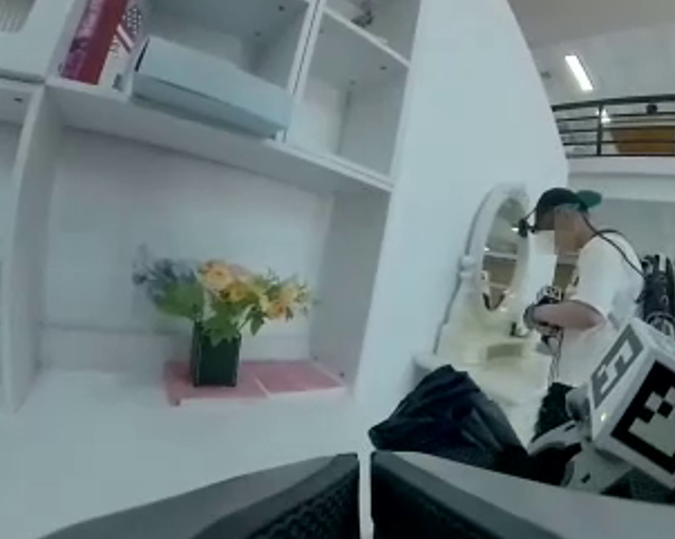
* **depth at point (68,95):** 42 centimeters
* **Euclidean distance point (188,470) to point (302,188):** 71 centimeters
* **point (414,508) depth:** 8 centimeters
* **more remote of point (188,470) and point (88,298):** point (88,298)
